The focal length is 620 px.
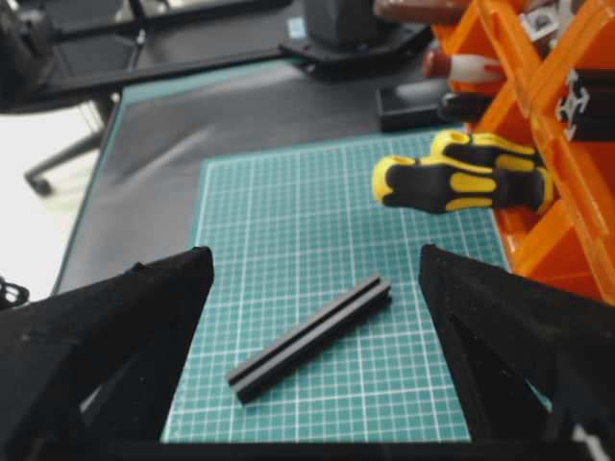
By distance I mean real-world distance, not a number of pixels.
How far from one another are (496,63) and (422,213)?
15.9cm

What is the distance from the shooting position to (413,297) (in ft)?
1.589

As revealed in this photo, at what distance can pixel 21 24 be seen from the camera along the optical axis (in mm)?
716

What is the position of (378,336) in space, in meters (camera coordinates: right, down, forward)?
(0.055, 0.072, 0.467)

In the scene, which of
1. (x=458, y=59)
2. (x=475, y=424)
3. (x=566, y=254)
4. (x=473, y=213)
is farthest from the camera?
(x=473, y=213)

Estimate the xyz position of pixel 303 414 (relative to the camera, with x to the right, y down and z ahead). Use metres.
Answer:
(-0.001, 0.122, 0.437)

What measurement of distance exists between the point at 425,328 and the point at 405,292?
0.037 m

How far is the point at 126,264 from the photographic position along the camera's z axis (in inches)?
22.07

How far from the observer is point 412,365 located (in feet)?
1.461

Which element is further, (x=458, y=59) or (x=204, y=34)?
(x=204, y=34)

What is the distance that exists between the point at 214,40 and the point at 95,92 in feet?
0.528

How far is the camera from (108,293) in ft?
0.363

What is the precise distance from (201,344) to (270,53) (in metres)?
0.384

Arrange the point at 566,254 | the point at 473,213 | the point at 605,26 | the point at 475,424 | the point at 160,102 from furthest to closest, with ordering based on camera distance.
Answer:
the point at 160,102 > the point at 473,213 > the point at 566,254 > the point at 605,26 > the point at 475,424

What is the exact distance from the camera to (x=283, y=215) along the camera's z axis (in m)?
0.568

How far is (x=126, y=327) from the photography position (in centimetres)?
10.4

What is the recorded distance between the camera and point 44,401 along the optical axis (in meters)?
0.079

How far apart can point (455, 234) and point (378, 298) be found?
3.59 inches

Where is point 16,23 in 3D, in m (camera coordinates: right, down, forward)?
(-0.326, -0.246, 0.707)

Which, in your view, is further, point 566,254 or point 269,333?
point 269,333

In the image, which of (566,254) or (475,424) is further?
(566,254)

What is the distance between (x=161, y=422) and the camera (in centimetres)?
12.5

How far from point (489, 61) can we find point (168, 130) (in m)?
0.382
